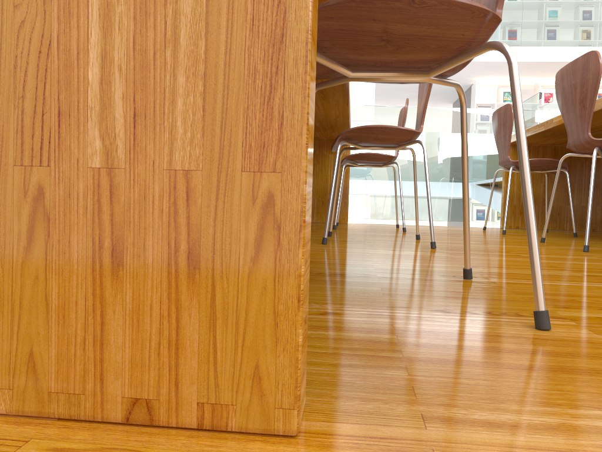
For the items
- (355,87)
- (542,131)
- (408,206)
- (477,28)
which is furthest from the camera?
(355,87)

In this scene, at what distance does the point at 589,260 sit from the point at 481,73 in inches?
312

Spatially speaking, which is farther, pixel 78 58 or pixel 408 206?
pixel 408 206

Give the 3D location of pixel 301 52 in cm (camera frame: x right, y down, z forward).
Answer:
(0, -10, 31)

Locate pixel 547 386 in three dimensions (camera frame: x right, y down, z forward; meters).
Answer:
(0.20, 0.13, 0.42)

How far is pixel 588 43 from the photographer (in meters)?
7.85

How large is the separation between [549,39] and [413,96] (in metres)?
3.15

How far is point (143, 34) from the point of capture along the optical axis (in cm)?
31

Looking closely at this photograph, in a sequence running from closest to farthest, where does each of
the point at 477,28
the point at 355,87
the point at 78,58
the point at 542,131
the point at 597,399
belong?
the point at 78,58 → the point at 597,399 → the point at 477,28 → the point at 542,131 → the point at 355,87

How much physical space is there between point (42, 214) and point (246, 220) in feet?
0.43

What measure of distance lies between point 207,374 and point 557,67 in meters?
9.18

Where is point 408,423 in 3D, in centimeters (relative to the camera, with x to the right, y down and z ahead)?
(7, 13, 34)

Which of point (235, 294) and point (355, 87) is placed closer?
point (235, 294)

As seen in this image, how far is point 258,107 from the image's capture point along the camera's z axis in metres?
0.31

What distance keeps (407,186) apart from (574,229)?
112cm

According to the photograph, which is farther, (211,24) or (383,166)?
(383,166)

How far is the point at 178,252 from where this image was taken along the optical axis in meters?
0.32

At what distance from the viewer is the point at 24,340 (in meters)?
0.33

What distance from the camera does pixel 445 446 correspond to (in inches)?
12.3

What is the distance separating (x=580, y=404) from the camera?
387 millimetres

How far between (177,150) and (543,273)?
3.42 feet

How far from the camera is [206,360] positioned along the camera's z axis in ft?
1.05

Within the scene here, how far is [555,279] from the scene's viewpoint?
1061 mm
